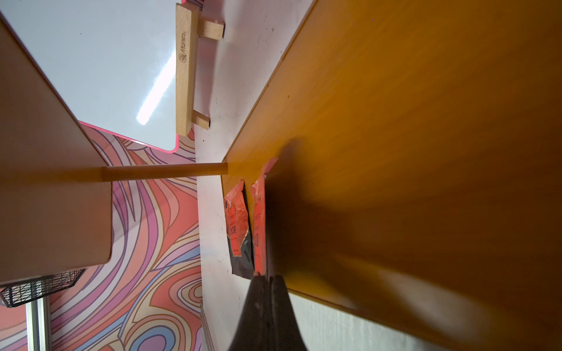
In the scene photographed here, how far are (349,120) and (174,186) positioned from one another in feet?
2.099

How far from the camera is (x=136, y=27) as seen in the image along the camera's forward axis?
0.887 feet

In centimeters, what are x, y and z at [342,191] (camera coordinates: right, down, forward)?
(3.2, 0.7, 8.8)

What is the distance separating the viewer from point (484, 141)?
0.157 ft

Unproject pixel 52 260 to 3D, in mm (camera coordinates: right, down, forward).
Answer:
(-123, 44, 110)

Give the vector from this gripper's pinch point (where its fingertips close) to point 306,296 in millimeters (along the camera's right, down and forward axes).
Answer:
(20, 16, 21)

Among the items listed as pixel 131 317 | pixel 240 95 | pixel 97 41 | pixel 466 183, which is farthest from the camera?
pixel 131 317

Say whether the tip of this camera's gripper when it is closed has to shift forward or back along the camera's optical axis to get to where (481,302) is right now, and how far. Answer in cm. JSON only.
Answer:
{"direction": "back", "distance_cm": 4.5}

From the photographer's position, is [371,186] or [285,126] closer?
[371,186]

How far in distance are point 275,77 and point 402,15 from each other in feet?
0.278

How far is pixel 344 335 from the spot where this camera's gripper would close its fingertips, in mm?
48

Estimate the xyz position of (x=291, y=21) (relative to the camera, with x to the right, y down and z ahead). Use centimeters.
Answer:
(1.4, -9.8, 13.3)

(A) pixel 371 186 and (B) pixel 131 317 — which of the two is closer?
(A) pixel 371 186

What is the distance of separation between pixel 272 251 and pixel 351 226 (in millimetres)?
83

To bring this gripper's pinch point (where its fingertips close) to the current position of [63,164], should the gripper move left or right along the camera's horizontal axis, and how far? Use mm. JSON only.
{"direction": "left", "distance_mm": 135}

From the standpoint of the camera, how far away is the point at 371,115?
0.243 ft

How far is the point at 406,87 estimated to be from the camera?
6.3cm

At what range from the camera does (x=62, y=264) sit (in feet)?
0.391

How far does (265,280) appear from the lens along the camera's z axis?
0.089 metres

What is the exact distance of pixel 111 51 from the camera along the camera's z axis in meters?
0.293

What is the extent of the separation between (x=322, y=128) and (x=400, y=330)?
80mm

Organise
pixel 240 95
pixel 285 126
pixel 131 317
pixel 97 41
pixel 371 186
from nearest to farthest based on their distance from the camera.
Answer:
pixel 371 186, pixel 285 126, pixel 240 95, pixel 97 41, pixel 131 317

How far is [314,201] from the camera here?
10.6 centimetres

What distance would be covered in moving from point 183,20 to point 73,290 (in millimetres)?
670

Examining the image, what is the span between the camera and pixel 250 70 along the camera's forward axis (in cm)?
19.9

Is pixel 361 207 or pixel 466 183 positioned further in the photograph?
pixel 361 207

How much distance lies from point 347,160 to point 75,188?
0.182 metres
